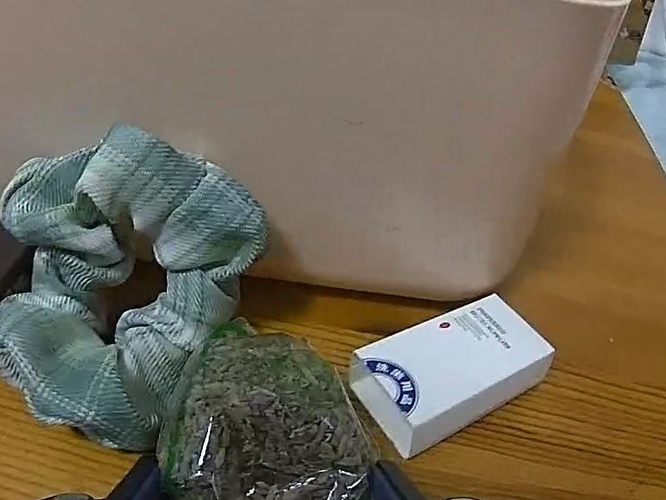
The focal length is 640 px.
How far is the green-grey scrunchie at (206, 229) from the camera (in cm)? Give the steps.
Real span ≈ 7.7 cm
Edges: (39, 418), (170, 146)
Span in the image = √((170 − 39)² + (418 − 146)²) = 302 px
Depth = focal length × real span ÷ span in the image = 640 × 7.7 ÷ 302 = 16.3 cm
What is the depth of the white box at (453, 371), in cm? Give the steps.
Real span ≈ 3.3 cm
Edges: (425, 321), (479, 416)
Span in the image = √((479 − 425)² + (416 − 321)²) = 109 px
Depth = focal length × real span ÷ span in the image = 640 × 3.3 ÷ 109 = 19.4 cm
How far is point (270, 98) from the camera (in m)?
0.152
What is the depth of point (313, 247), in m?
0.194
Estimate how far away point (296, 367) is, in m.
0.136
